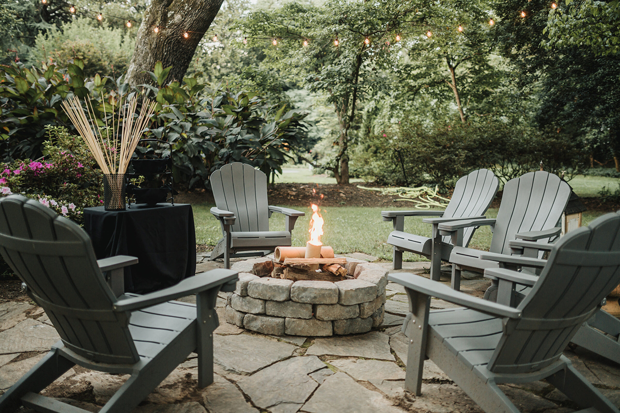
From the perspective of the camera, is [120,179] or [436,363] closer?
[436,363]

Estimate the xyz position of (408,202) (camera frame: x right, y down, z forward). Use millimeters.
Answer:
(2099, -94, 8836)

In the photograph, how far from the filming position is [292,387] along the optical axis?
1.96m

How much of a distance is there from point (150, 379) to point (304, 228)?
444cm

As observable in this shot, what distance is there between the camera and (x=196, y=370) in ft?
6.89

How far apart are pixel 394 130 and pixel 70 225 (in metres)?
10.7

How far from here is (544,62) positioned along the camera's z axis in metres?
9.89

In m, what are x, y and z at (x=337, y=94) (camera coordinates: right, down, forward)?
(0.65, -2.68, 9.88)

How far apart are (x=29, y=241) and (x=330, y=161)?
29.9 ft

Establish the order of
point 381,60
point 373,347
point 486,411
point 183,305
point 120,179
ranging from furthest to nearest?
point 381,60 > point 120,179 > point 373,347 > point 183,305 > point 486,411

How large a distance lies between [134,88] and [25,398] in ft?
19.2

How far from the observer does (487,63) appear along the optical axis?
38.4 ft

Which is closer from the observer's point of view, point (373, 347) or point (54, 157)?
point (373, 347)

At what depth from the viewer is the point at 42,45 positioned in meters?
15.9

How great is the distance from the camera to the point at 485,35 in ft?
34.2

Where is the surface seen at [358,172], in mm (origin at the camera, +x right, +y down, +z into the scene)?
(1441, -1014, 12234)

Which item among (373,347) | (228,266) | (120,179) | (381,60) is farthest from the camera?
(381,60)

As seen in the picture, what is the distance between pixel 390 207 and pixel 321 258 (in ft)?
18.7

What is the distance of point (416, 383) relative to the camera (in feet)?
6.21

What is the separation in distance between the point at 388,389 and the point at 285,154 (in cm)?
572

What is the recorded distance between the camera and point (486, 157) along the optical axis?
9195mm

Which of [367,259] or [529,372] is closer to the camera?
[529,372]

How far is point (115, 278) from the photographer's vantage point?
196 centimetres
